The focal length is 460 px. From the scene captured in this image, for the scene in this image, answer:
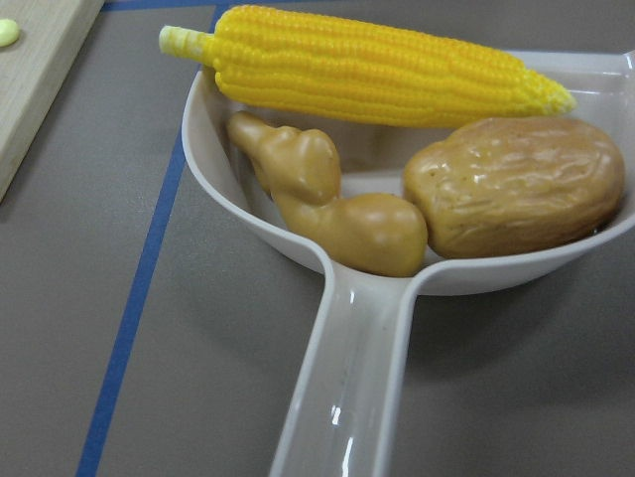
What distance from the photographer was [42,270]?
0.260 m

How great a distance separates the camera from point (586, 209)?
0.579ft

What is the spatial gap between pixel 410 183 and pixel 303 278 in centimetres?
7.3

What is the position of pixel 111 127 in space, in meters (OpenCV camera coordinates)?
(-0.132, -0.072, 0.294)

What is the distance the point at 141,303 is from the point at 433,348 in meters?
0.149

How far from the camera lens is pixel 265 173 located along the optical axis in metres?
0.220

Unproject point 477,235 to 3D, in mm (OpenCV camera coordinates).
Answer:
(63, -2, 183)

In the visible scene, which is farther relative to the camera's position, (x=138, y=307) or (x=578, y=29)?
(x=578, y=29)

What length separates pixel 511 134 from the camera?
0.618ft

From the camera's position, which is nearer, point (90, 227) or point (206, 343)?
point (206, 343)

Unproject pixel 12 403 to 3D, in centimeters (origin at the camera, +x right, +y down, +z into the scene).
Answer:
(-15.4, 8.2, 23.2)

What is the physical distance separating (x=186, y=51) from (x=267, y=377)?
158mm

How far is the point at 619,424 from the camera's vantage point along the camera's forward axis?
18.4cm

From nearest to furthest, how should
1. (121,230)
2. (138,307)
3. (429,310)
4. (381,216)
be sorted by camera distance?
(381,216) → (429,310) → (138,307) → (121,230)

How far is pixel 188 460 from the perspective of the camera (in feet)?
0.679

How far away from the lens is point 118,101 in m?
0.303

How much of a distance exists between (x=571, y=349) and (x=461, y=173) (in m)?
0.091

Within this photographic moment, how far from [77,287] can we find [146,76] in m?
0.147

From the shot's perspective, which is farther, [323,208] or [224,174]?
[224,174]

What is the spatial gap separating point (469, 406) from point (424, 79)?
0.145 metres

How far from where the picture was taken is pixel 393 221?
18.4cm

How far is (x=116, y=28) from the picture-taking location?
33.2 cm

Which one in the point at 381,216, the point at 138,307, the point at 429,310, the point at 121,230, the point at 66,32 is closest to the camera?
the point at 381,216
